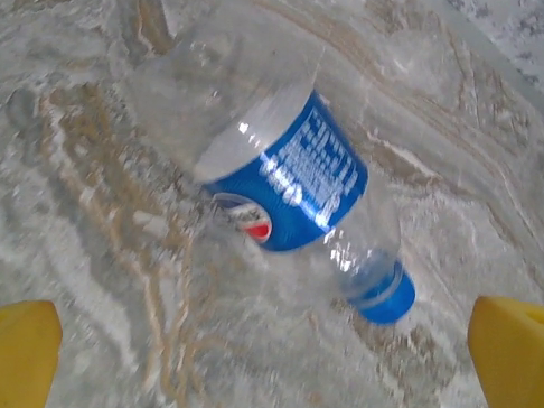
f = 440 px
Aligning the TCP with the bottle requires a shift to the left.
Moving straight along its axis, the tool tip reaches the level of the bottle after 3in.
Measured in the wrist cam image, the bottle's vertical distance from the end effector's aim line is 1in up.
